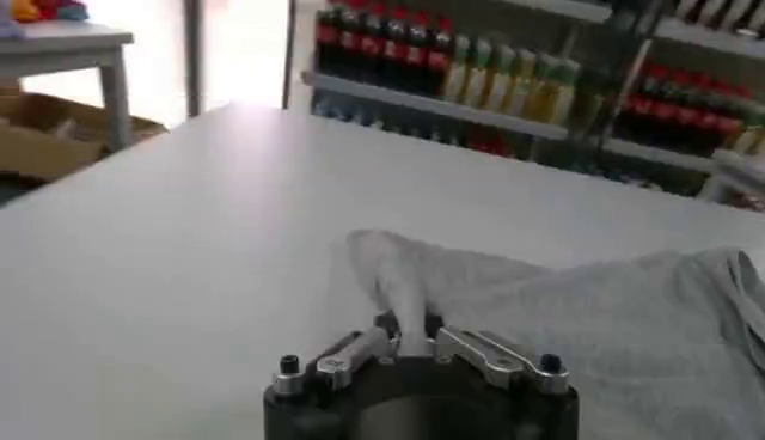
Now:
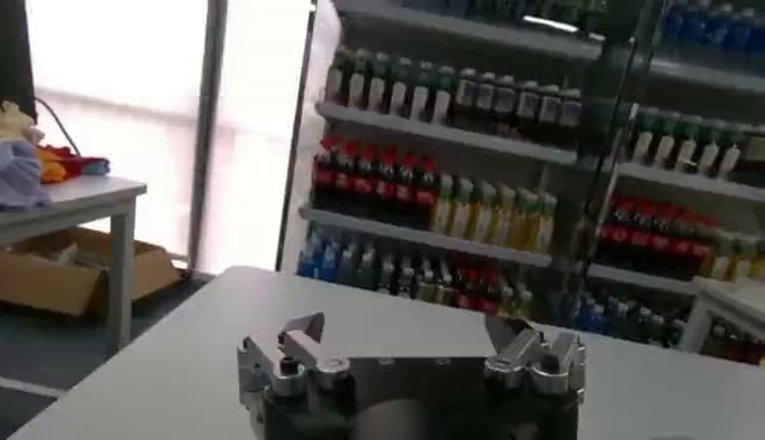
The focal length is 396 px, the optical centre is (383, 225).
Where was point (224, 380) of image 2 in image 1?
[232, 185]
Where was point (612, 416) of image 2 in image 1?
[627, 239]
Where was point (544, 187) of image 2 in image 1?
[568, 52]
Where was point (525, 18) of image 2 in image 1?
out of view
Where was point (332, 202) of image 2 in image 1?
[337, 66]
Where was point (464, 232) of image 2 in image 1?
[477, 101]
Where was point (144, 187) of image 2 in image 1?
[129, 35]
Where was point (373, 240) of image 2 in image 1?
[380, 110]
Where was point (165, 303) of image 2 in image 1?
hidden
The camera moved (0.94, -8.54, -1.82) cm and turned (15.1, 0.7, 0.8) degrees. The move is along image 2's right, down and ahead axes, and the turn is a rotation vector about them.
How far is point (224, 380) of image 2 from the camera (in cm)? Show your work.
Same point in image 1: (232, 185)
Lens distortion: small
With the camera's turn undone = (232, 185) rotated by (-15.1, -0.7, -0.8) degrees = (225, 292)
Shift in y = 292 − 380 = -88 px
Pixels from centre = 292 − 225 = 67 px
Depth = (focal length × move down − pixels from centre × move ahead) ÷ shift = (396 × (-8.54) − 67 × (-1.82)) ÷ (-88) = (-3381.84 − (-121.94)) ÷ (-88) = -3259.9 ÷ (-88) = 37.0 cm
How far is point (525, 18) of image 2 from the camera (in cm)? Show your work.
Same point in image 1: out of view, so can't triangulate
Depth ≈ 129.6 cm
